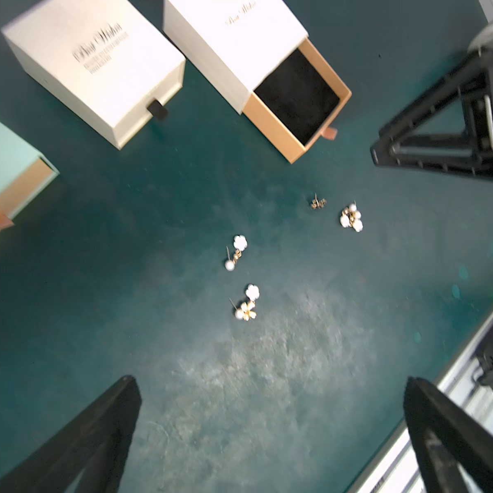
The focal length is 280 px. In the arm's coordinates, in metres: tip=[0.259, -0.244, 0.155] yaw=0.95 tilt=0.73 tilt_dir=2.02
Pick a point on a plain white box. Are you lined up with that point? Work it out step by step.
Plain white box: at (237, 38)
Where the gripper would land if it went straight down: (205, 334)
Gap right in the image ≈ 0.012 m
Gap up in the image ≈ 0.225 m
Image right, in the arm's axes = (cos(yaw), sin(yaw)) = (cos(0.95), sin(0.95)) = (0.582, 0.813)
Image up, in the arm's axes = (-sin(yaw), cos(yaw)) = (-0.813, 0.582)
Move = gap right * image right + gap up * image up = 0.012 * (0.582, 0.813) + 0.225 * (-0.813, 0.582) = (-0.176, 0.141) m
Goal = tip + move = (0.259, -0.244) + (-0.176, 0.141) = (0.083, -0.103) m
Length of the move = sqrt((-0.176)^2 + 0.141^2) = 0.226 m
Lined up (within 0.02 m)? 0.226 >= 0.02, so no
